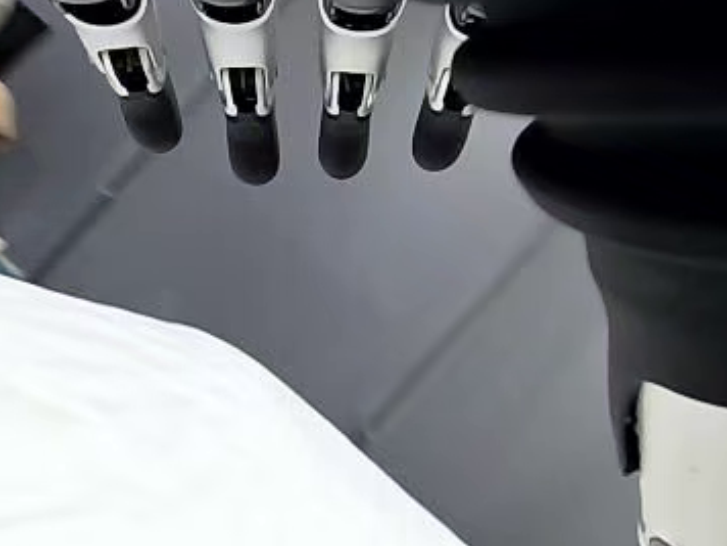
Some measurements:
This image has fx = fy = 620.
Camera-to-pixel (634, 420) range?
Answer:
~9.0 centimetres
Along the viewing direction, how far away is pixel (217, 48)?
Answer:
~16.8 centimetres
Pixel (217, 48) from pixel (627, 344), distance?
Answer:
~13.3 centimetres
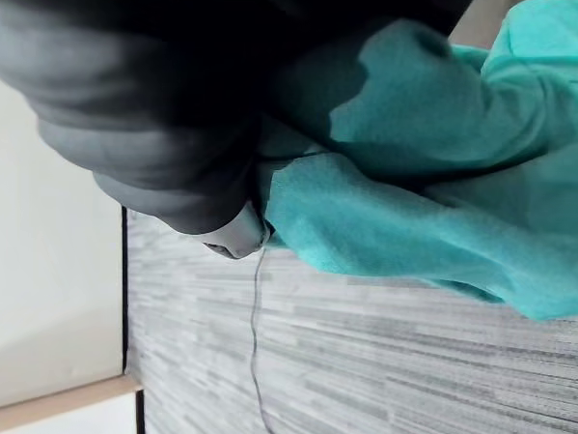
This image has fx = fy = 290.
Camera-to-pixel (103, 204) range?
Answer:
~249.4 centimetres
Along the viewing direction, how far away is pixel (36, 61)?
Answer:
~6.5 centimetres
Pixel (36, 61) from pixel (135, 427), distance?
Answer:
~267.6 centimetres
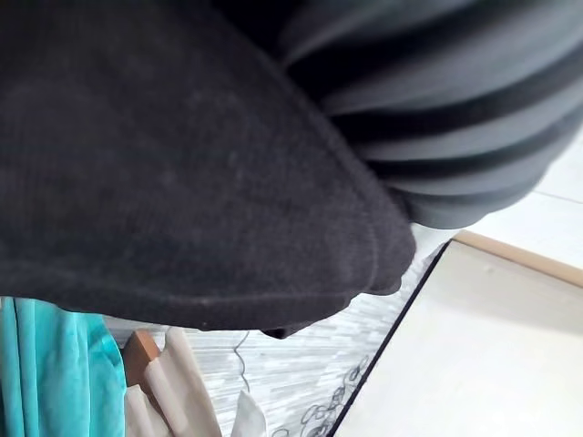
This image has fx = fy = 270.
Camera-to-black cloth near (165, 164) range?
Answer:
~6.0 centimetres
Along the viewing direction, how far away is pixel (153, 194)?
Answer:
~6.0 centimetres
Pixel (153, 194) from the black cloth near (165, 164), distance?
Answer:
~0.7 centimetres
